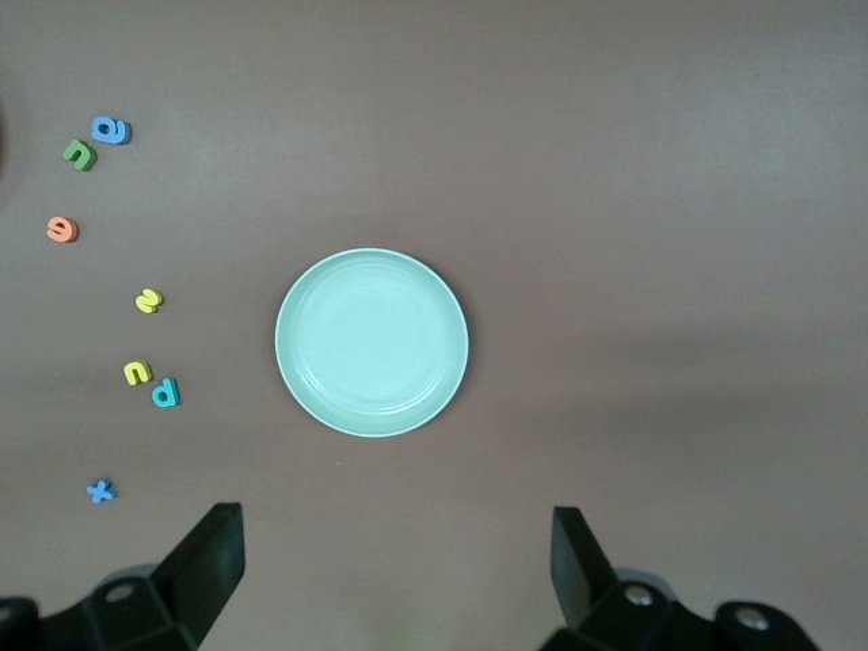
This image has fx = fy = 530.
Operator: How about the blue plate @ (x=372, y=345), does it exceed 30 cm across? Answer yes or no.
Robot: no
